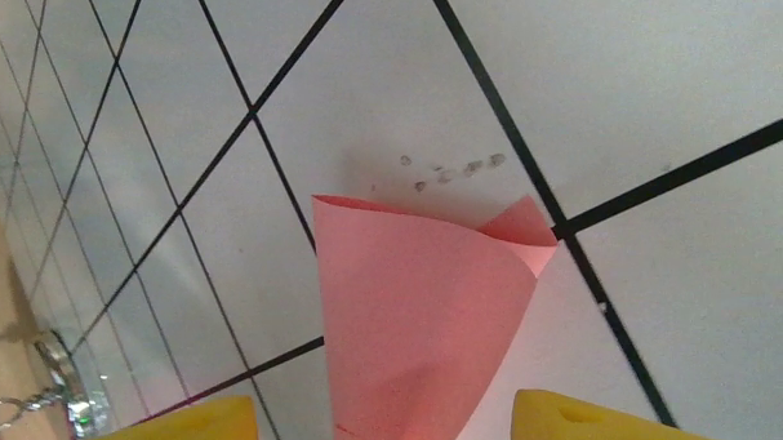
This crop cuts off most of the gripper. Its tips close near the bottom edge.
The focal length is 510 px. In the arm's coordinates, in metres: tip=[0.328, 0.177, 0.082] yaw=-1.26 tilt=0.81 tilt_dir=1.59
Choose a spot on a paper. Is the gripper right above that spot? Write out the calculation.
Paper: at (426, 297)
Going straight down, the gripper lands at: (558, 308)
Gap right in the image ≈ -0.040 m
Gap up in the image ≈ -0.005 m, after correcting for the viewing angle (in raw pixels, the point is above the landing spot)
Image right, in the arm's axes = (cos(yaw), sin(yaw)) = (cos(-1.26), sin(-1.26)) = (0.306, -0.952)
Image up, in the arm's axes = (-sin(yaw), cos(yaw)) = (0.952, 0.306)
Move = gap right × image right + gap up × image up = -0.040 × (0.306, -0.952) + (-0.005) × (0.952, 0.306) = (-0.017, 0.037) m
Target = tip + move = (0.328, 0.177) + (-0.017, 0.037) = (0.311, 0.214) m
Length of the move = √((-0.017)² + 0.037²) = 0.041 m
Lined up (within 0.02 m)? 0.041 ≥ 0.02, so no
